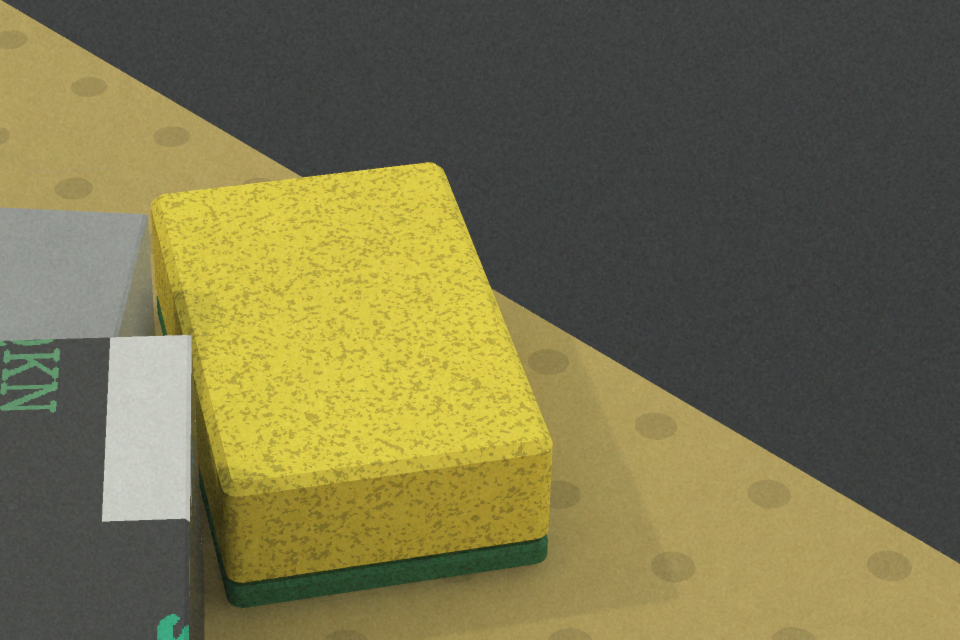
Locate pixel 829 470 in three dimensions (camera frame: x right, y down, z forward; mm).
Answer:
(255, 110, 2015)

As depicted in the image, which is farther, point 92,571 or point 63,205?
point 63,205

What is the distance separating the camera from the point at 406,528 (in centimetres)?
55.4

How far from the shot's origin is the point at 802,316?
215.9cm

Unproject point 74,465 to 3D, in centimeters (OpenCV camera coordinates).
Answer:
(-7.3, 2.6, 49.4)

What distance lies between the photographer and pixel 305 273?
59.2 centimetres

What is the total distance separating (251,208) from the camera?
611 mm

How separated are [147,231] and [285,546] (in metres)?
0.077

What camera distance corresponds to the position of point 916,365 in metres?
2.114

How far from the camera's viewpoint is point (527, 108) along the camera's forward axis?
238.2 centimetres

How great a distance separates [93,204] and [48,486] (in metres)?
0.187

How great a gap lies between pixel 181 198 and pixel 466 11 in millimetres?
1909

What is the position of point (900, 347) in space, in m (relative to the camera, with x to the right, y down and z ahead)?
(0.325, 0.021, 2.131)

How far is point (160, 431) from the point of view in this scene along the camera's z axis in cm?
50.2

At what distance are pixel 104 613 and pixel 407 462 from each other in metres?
0.097

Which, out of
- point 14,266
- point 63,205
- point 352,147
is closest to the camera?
point 14,266

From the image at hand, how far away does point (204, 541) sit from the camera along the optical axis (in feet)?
1.882

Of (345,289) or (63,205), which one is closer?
(345,289)

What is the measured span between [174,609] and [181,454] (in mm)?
40

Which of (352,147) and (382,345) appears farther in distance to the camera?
(352,147)

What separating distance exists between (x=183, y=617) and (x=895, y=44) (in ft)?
6.816

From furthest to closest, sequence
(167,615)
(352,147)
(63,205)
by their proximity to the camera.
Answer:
(352,147), (63,205), (167,615)

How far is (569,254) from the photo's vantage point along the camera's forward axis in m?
2.217
